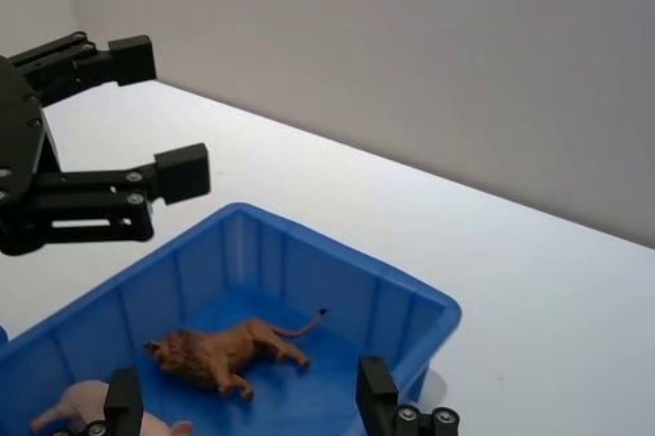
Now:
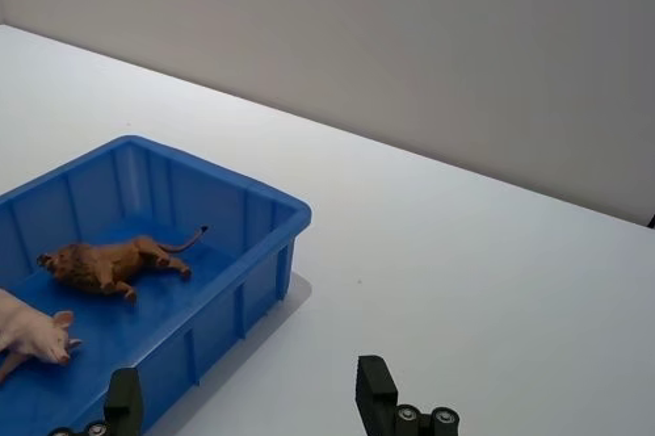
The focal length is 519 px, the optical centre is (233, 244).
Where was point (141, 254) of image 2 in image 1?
[255, 342]
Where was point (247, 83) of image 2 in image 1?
[344, 126]
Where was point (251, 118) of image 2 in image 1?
[351, 167]
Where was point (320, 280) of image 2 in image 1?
[457, 376]
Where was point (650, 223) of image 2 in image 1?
out of view
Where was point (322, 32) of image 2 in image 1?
[436, 76]
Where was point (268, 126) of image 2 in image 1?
[370, 176]
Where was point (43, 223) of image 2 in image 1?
[150, 305]
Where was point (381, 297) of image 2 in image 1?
[532, 402]
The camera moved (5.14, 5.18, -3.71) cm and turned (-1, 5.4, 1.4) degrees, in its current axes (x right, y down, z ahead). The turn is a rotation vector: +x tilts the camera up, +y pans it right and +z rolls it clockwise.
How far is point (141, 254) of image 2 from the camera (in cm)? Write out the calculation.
Same point in image 1: (255, 342)
Lens distortion: small
With the camera's turn undone = (255, 342) rotated by (1, -5.4, -1.4) degrees = (208, 333)
Disparity in y = 333 - 254 = 79 px
Pixels from centre = 333 - 244 = 89 px
Depth = (focal length · move down - pixels from centre · move ahead) / disparity = (519 · 5.18 - 89 · (-3.71)) / 79 = (2688.42 - (-330.19)) / 79 = 3018.61 / 79 = 38.2 cm
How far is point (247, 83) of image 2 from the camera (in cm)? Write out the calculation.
Same point in image 1: (344, 126)
Lens distortion: small
With the camera's turn undone = (344, 126) rotated by (1, -5.4, -1.4) degrees = (291, 116)
Disparity in x = 291 - 247 = 44 px
Pixels from centre = 291 - 233 = 58 px
Depth = (focal length · move right - pixels from centre · move ahead) / disparity = (519 · 5.14 - 58 · (-3.71)) / 44 = (2667.66 - (-215.18)) / 44 = 2882.84 / 44 = 65.5 cm
